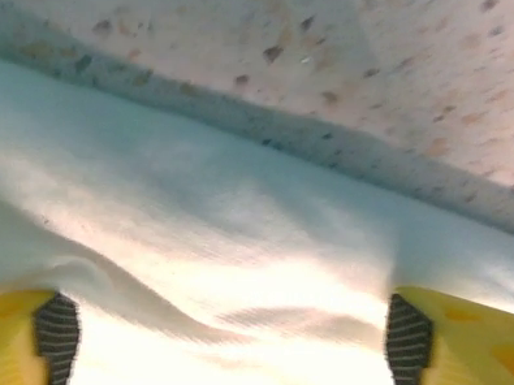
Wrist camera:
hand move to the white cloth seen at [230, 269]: Right by 0 mm; up by 3 mm; forward by 7 mm
